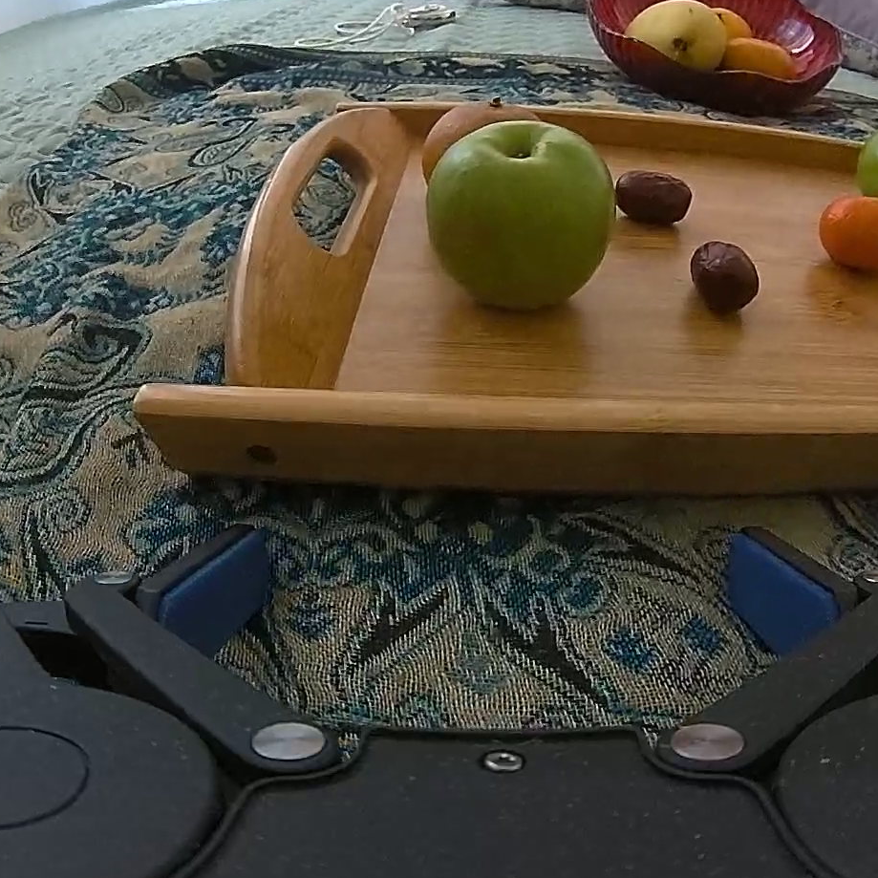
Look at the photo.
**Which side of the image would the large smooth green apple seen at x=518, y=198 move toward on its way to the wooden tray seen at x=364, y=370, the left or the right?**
left

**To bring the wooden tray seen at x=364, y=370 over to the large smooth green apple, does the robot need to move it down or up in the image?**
up

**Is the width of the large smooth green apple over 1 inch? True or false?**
true

